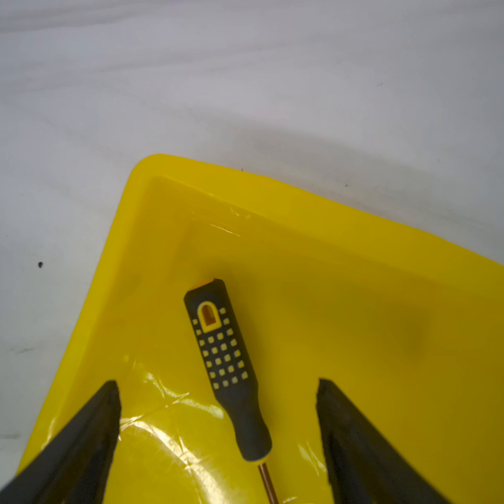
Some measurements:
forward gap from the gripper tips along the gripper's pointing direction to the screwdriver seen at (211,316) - 0.056 m
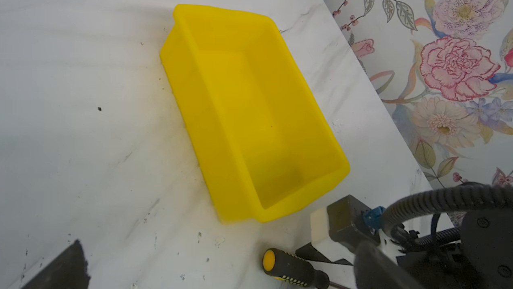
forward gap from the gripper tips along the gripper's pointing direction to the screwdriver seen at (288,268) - 0.121 m
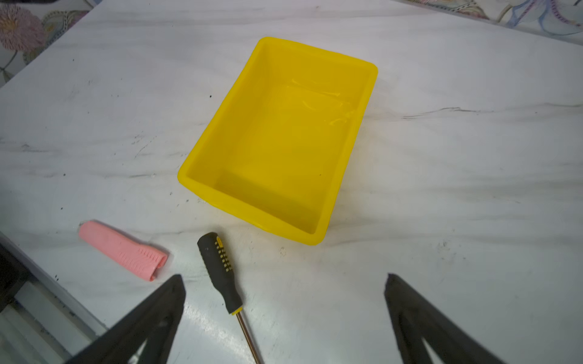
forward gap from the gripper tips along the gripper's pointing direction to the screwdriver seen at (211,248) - 0.126 m
